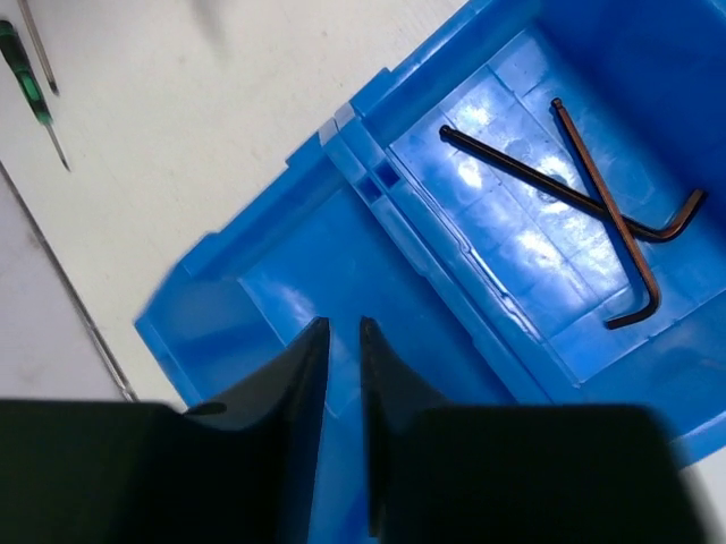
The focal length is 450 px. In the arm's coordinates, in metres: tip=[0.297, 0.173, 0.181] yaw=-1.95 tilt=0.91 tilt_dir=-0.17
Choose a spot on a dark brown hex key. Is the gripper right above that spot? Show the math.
Dark brown hex key: at (633, 317)
Spot straight below the gripper: (414, 302)
Gap right in the picture ~ 0.136 m
Gap up in the picture ~ -0.006 m
Picture right, in the arm's axes = (cos(yaw), sin(yaw)) = (cos(-1.95), sin(-1.95)) = (-0.370, -0.929)
Picture up, in the arm's axes = (-sin(yaw), cos(yaw)) = (0.929, -0.370)
Move = gap right * picture right + gap up * picture up = 0.136 * (-0.370, -0.929) + (-0.006) * (0.929, -0.370) = (-0.056, -0.124) m
Goal = tip + move = (0.297, 0.173) + (-0.056, -0.124) = (0.241, 0.049) m
Distance to move = sqrt((-0.056)**2 + (-0.124)**2) = 0.136 m
Lined up (within 0.02 m)? 0.136 >= 0.02, so no
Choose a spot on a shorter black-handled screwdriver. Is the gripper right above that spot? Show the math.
Shorter black-handled screwdriver: at (28, 82)
Spot straight below the gripper: (414, 302)
Gap right in the picture ~ -0.340 m
Gap up in the picture ~ 0.185 m
Picture right, in the arm's axes = (cos(yaw), sin(yaw)) = (cos(-1.95), sin(-1.95)) = (-0.370, -0.929)
Picture up, in the arm's axes = (-sin(yaw), cos(yaw)) = (0.929, -0.370)
Move = gap right * picture right + gap up * picture up = -0.340 * (-0.370, -0.929) + 0.185 * (0.929, -0.370) = (0.298, 0.247) m
Goal = tip + move = (0.297, 0.173) + (0.298, 0.247) = (0.595, 0.420) m
Distance to move = sqrt(0.298**2 + 0.247**2) = 0.387 m
Lined up (within 0.02 m)? 0.387 >= 0.02, so no
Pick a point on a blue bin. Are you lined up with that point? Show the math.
Blue bin: at (505, 271)
Spot straight below the gripper: (414, 302)
Gap right in the picture ~ 0.060 m
Gap up in the picture ~ 0.022 m
Picture right, in the arm's axes = (cos(yaw), sin(yaw)) = (cos(-1.95), sin(-1.95)) = (-0.370, -0.929)
Picture up, in the arm's axes = (-sin(yaw), cos(yaw)) = (0.929, -0.370)
Move = gap right * picture right + gap up * picture up = 0.060 * (-0.370, -0.929) + 0.022 * (0.929, -0.370) = (-0.002, -0.064) m
Goal = tip + move = (0.297, 0.173) + (-0.002, -0.064) = (0.295, 0.109) m
Distance to move = sqrt((-0.002)**2 + (-0.064)**2) = 0.064 m
Lined up (within 0.02 m)? 0.064 >= 0.02, so no
